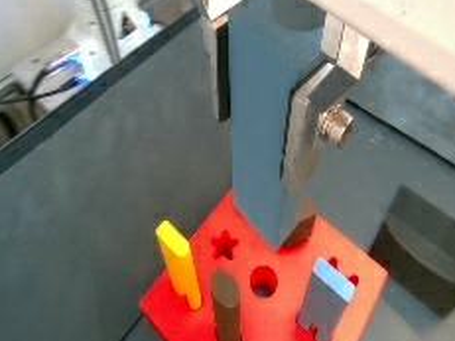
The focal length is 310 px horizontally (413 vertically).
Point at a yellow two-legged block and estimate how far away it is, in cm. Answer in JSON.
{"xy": [178, 253], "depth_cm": 30.5}
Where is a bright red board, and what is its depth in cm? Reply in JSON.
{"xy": [272, 336], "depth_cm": 36.8}
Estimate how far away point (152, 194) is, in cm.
43.6
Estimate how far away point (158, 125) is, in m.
0.441
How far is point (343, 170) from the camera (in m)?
0.552
